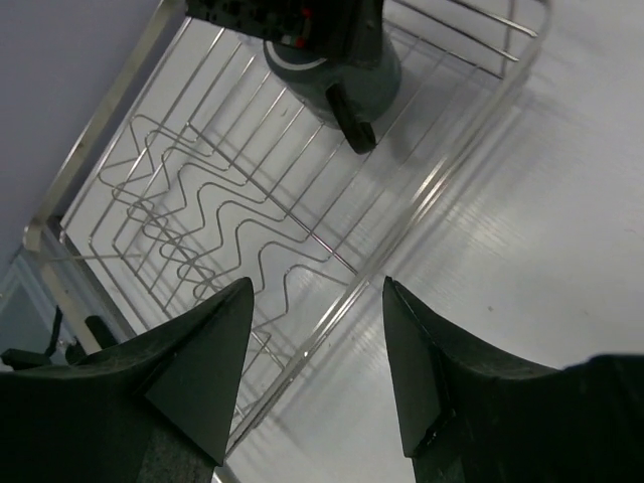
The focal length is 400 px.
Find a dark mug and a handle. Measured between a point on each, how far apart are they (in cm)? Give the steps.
Dark mug: at (347, 96), depth ≈ 28.2 cm
Handle: at (358, 133), depth ≈ 28.4 cm
Difference across the image ≈ 2.7 cm
Depth difference = 28.4 - 28.2 = 0.2 cm
Distance = √(difference across the image² + depth difference²) = √(2.7² + 0.2²) = 2.7 cm
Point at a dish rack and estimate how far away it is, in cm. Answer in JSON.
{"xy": [219, 183], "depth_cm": 44.0}
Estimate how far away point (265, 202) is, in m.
0.411
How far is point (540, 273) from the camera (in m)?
0.298
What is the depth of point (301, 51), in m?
0.251
